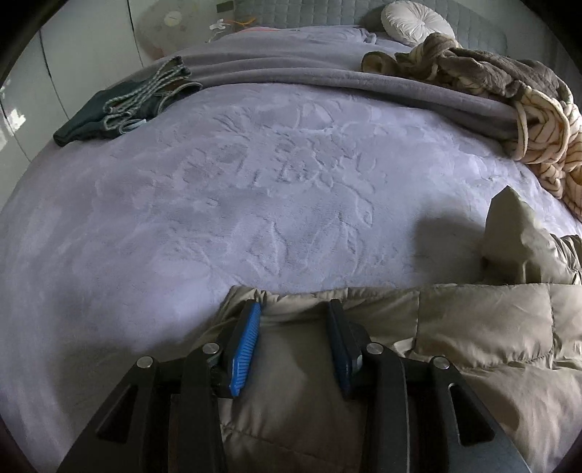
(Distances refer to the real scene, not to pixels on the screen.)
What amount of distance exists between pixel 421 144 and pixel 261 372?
0.24m

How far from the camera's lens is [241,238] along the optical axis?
124mm

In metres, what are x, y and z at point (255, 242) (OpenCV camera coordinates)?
(-0.021, -0.003, 0.123)

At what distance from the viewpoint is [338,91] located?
251mm

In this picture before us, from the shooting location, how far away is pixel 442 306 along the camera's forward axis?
0.09 meters

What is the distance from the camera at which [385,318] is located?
0.10 metres

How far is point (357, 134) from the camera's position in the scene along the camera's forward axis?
0.19 meters

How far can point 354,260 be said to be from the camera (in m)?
0.12

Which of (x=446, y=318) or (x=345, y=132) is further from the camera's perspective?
(x=345, y=132)

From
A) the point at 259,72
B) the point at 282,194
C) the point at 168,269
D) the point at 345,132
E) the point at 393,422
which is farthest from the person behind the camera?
the point at 259,72

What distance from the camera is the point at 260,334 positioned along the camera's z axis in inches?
4.06

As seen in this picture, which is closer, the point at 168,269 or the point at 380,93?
the point at 168,269

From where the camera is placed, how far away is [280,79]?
26.6cm

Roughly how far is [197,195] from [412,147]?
7.72 inches

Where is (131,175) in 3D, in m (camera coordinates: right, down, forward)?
(-0.147, -0.065, 0.157)

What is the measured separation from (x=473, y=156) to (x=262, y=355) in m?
0.30

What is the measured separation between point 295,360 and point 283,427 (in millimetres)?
31

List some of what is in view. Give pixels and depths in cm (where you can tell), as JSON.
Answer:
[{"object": "beige puffer jacket", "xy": [473, 327], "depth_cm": 7.8}, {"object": "round white cushion", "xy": [415, 22]}, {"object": "dark folded garment", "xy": [120, 108]}, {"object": "lilac plush bedspread", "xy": [273, 189], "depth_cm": 14.4}]
